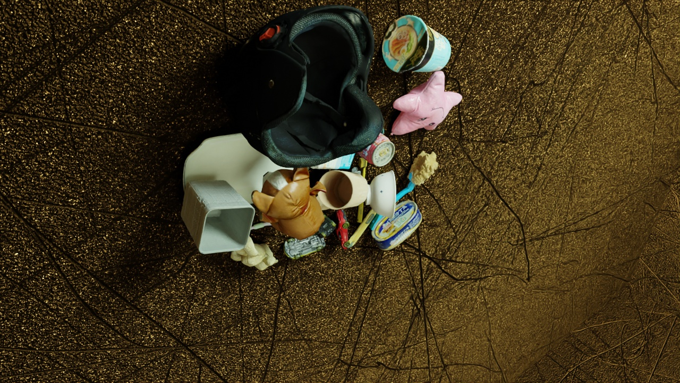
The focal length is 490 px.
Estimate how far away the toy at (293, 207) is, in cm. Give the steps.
Opposite edges: (253, 191), (325, 191)
Physical size across the view ≈ 14.0 cm
Apparent size = 325 - 253 = 72 px
Depth = focal length × physical size / apparent size = 490 × 14.0 / 72 = 95.3 cm
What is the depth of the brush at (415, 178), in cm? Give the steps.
Opposite edges: (436, 157), (369, 225)
Physical size across the view ≈ 24.3 cm
Apparent size = √((436 - 369)² + (225 - 157)²) = 95 px
Depth = focal length × physical size / apparent size = 490 × 24.3 / 95 = 125.3 cm
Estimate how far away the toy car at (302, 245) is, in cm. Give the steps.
Opposite edges: (283, 250), (325, 243)
Physical size across the view ≈ 10.0 cm
Apparent size = √((325 - 283)² + (250 - 243)²) = 43 px
Depth = focal length × physical size / apparent size = 490 × 10.0 / 43 = 114.0 cm
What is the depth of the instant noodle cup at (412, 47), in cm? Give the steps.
Opposite edges: (381, 47), (450, 47)
Physical size across the view ≈ 14.2 cm
Apparent size = 450 - 381 = 69 px
Depth = focal length × physical size / apparent size = 490 × 14.2 / 69 = 100.8 cm
